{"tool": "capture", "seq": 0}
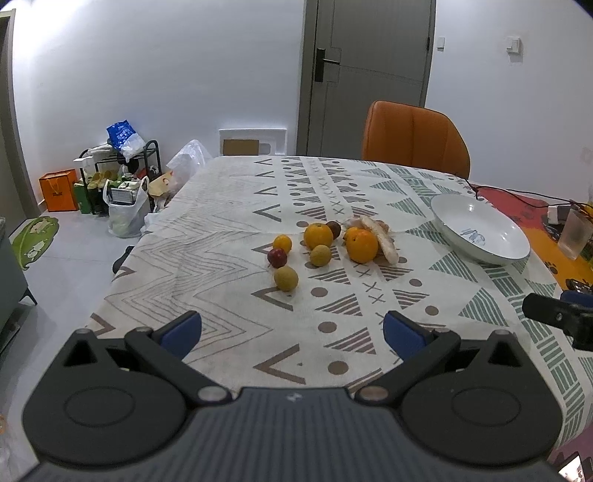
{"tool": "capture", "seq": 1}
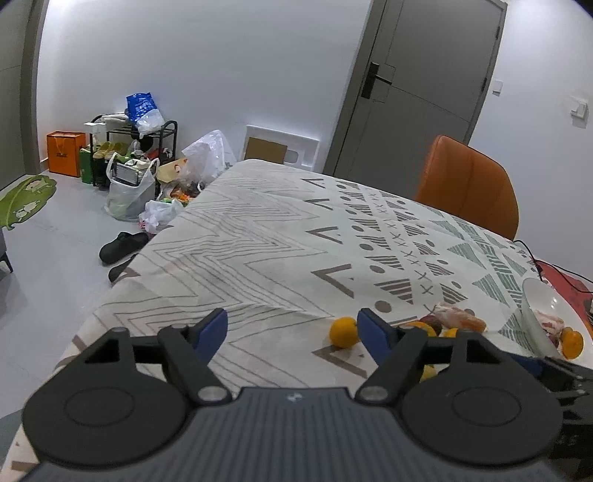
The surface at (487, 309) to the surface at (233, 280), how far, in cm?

31.3 cm

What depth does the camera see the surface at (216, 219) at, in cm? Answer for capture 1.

30.4 cm

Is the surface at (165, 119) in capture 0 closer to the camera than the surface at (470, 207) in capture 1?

No

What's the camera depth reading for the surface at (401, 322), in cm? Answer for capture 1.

24.4 cm

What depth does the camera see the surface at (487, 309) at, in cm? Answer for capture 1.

28.7 cm

